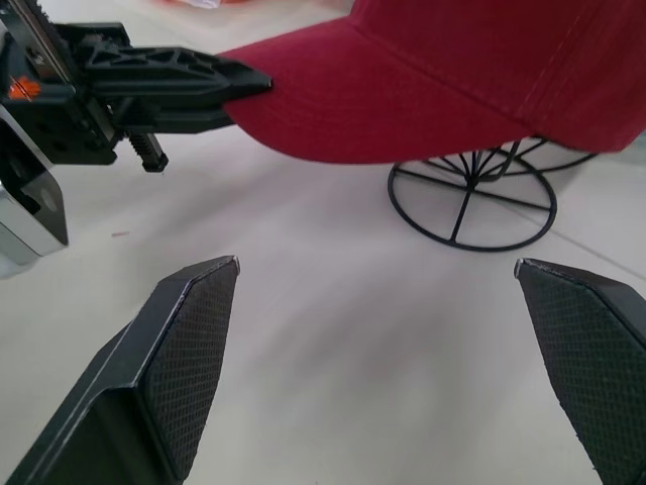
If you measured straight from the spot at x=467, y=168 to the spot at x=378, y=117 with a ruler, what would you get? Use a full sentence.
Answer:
The spot at x=467, y=168 and the spot at x=378, y=117 are 6.7 inches apart.
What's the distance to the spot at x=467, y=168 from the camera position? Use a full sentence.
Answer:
The estimated depth of the spot at x=467, y=168 from the camera is 12.5 inches.
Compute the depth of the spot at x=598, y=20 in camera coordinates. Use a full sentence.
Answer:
Measured from the camera, the spot at x=598, y=20 is 5.6 inches away.
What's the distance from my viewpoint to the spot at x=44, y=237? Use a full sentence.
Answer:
The distance from the camera to the spot at x=44, y=237 comes out to 5.8 inches.
